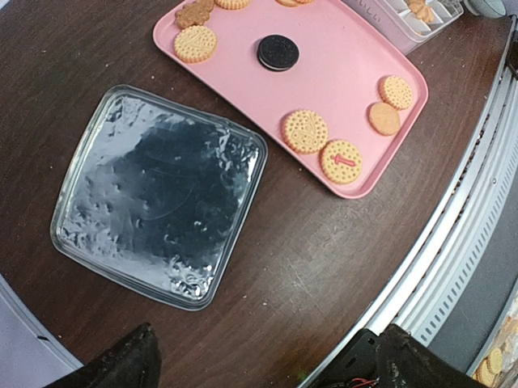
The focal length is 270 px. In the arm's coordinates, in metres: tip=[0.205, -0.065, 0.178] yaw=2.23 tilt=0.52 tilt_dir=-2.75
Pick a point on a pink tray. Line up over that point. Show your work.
Pink tray: pixel (346, 56)
Spot straight below the gripper: (243, 268)
Offset right in the picture ≈ 0.121 m
Offset up in the picture ≈ 0.246 m
Picture right, in the arm's axes = (cos(yaw), sin(yaw)) = (cos(2.23), sin(2.23)) = (-0.612, 0.790)
Picture up, in the arm's axes = (-sin(yaw), cos(yaw)) = (-0.790, -0.612)
Move = offset right × picture right + offset up × picture up = 0.121 × (-0.612, 0.790) + 0.246 × (-0.790, -0.612) = (-0.268, -0.055) m
Target = tip + move = (0.205, -0.065) + (-0.268, -0.055) = (-0.063, -0.120) m
Length of the move = √((-0.268)² + (-0.055)²) = 0.274 m
Already lined up (within 0.02 m)? 0.274 ≥ 0.02, so no
